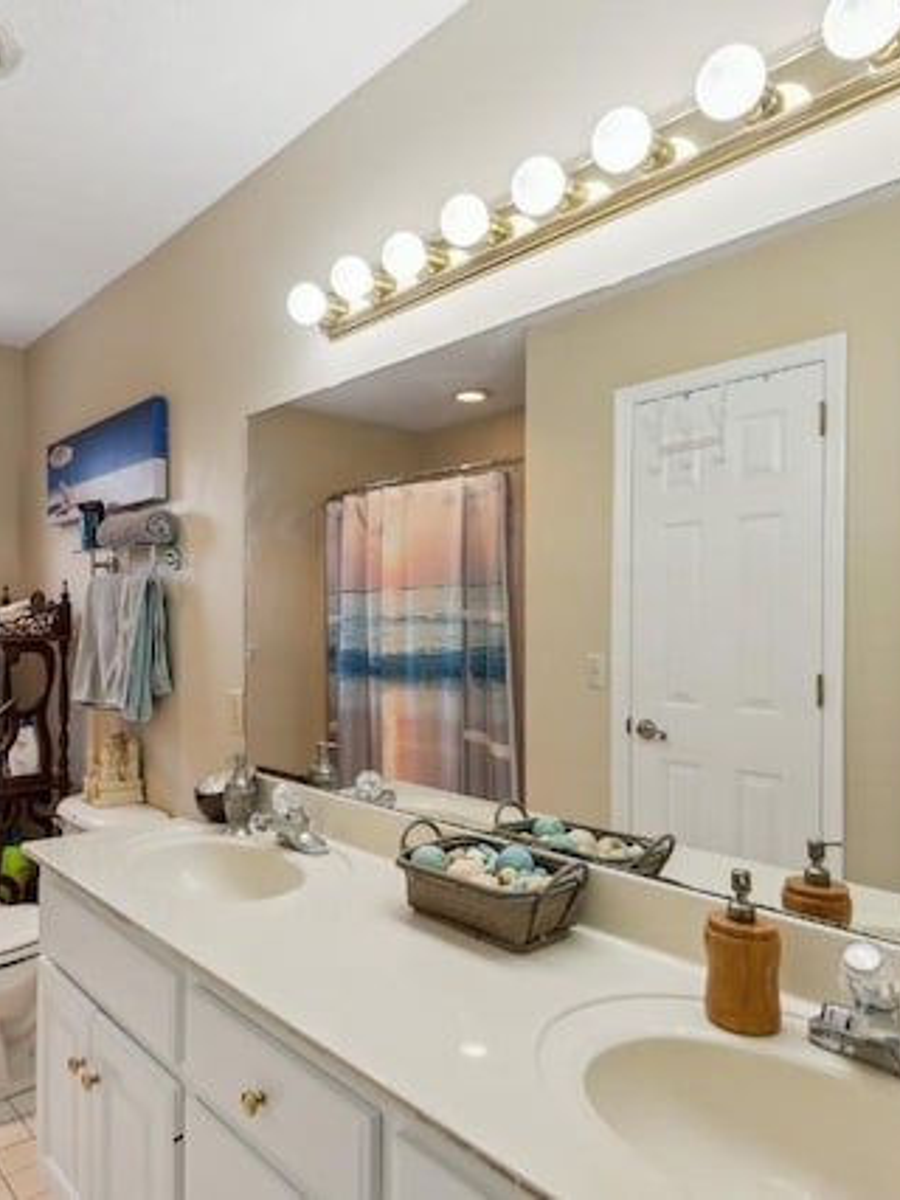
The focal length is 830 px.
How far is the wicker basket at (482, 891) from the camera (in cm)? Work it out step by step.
Edges: (396, 861), (577, 915)
Physical size ≈ 26.6 cm
Size in the image = √((577 - 396)² + (915 - 861)²) = 189 px
Depth = focal length × physical size / size in the image = 830 × 26.6 / 189 = 116.8 cm
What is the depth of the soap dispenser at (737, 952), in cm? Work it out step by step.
Edges: (741, 868), (741, 1036)
Physical size ≈ 18.9 cm
Size in the image = 1036 - 868 = 168 px
Depth = focal length × physical size / size in the image = 830 × 18.9 / 168 = 93.4 cm
